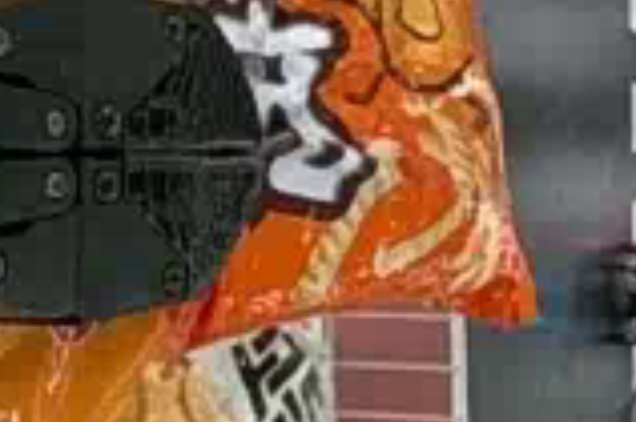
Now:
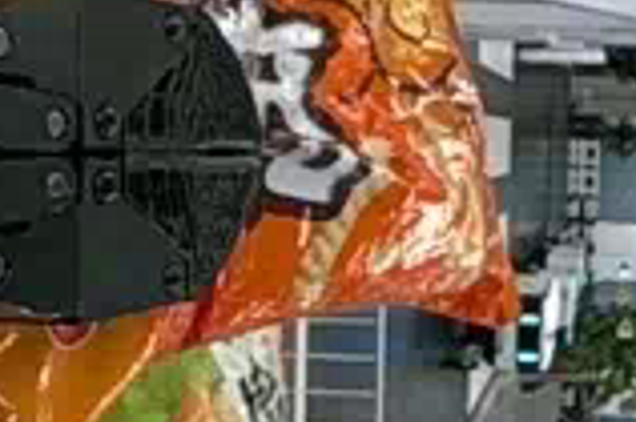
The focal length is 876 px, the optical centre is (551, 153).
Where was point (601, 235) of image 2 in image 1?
out of view
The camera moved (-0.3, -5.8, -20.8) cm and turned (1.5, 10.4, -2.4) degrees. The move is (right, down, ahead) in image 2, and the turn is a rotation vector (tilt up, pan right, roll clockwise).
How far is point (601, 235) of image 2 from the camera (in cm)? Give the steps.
In image 1: out of view, so can't triangulate
Estimated depth: about 1021.6 cm
